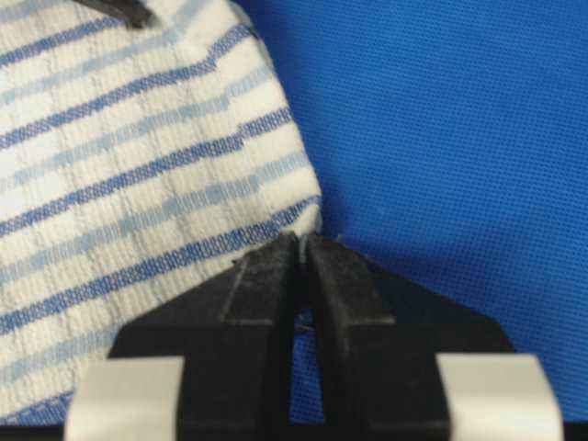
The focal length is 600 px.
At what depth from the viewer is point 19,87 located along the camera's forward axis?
0.183 meters

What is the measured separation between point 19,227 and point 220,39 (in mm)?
82

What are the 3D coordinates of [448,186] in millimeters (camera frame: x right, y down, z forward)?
(44, -12, 167)

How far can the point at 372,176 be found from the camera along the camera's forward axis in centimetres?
16.9

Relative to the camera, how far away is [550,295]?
0.158 meters

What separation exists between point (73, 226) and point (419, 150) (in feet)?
0.338

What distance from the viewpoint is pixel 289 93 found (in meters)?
0.178

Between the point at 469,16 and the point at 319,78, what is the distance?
4.9 centimetres

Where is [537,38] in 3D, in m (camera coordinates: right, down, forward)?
(0.073, -0.057, 0.177)

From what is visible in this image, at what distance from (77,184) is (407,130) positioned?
0.323ft

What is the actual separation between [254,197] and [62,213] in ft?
0.186

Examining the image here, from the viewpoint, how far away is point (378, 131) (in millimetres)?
172

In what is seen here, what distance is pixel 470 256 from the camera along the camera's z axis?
16.2 cm

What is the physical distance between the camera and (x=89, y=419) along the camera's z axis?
7.0 cm

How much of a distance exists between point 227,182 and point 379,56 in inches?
2.32

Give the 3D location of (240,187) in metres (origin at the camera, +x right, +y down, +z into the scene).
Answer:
(-0.015, -0.012, 0.176)

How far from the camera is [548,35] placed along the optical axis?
0.177m

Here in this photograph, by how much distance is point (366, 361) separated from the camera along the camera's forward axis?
0.080m
